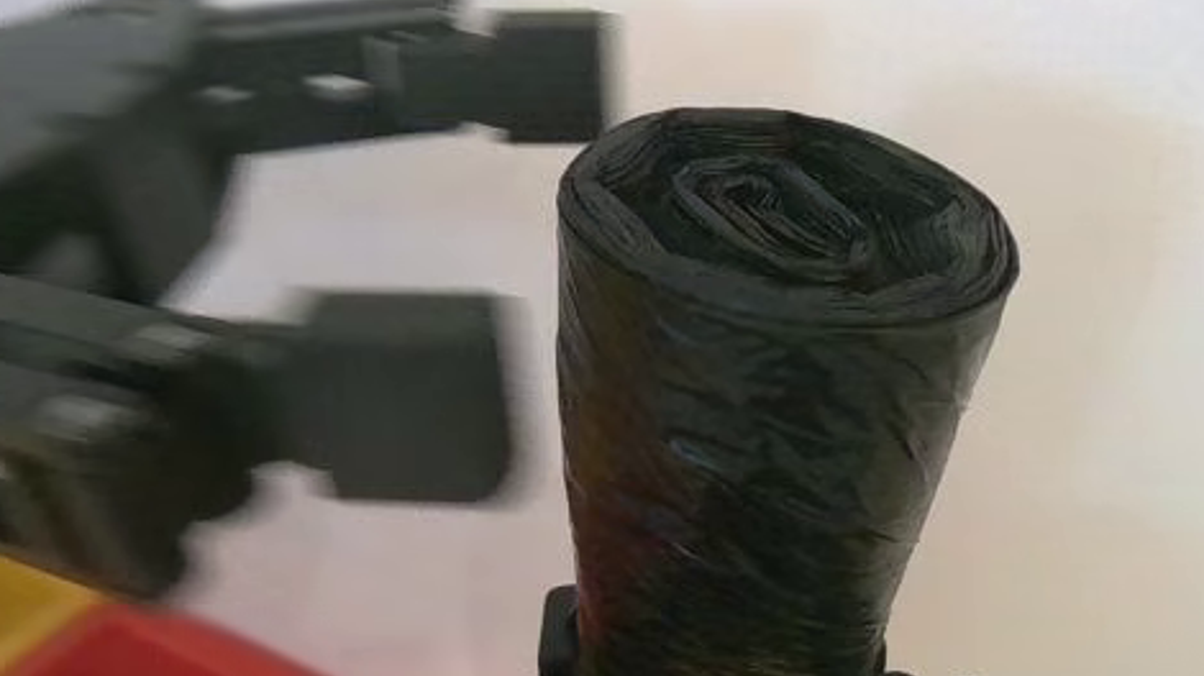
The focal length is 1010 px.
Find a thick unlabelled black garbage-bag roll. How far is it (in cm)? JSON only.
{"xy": [749, 329], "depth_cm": 8.6}
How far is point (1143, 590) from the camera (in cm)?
23.2
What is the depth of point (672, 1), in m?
0.218
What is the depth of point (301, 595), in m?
0.353
